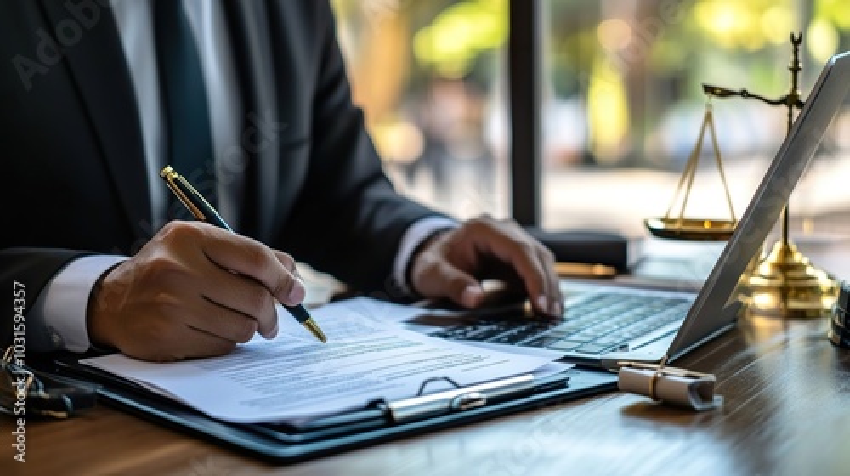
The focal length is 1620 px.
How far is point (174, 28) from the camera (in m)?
1.256
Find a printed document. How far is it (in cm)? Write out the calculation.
Pixel: (323, 366)
Edge pixels: (85, 362), (551, 356)
Apparent size = √((551 - 85)² + (362 - 356)²) = 466 px
Real size ≈ 25.6 cm
Distance from the camera = focal length × real size / apparent size = 1620 × 25.6 / 466 = 89.0 cm
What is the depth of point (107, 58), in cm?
118.6
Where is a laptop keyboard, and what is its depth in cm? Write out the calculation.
Pixel: (582, 323)
Edge pixels: (432, 334), (687, 310)
Apparent size = √((687 - 432)² + (334 - 310)²) = 256 px
Real size ≈ 16.3 cm
Distance from the camera = focal length × real size / apparent size = 1620 × 16.3 / 256 = 103.1 cm
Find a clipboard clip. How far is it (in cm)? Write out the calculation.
Pixel: (463, 396)
Edge pixels: (381, 407), (568, 378)
Apparent size = √((568 - 381)² + (407 - 378)²) = 189 px
Real size ≈ 9.7 cm
Distance from the camera = focal length × real size / apparent size = 1620 × 9.7 / 189 = 83.1 cm
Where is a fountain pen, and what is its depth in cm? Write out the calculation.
Pixel: (218, 221)
Edge pixels: (164, 169), (327, 340)
Apparent size = √((327 - 164)² + (340 - 169)²) = 236 px
Real size ≈ 14.0 cm
Distance from the camera = focal length × real size / apparent size = 1620 × 14.0 / 236 = 96.1 cm
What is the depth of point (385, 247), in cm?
127.7
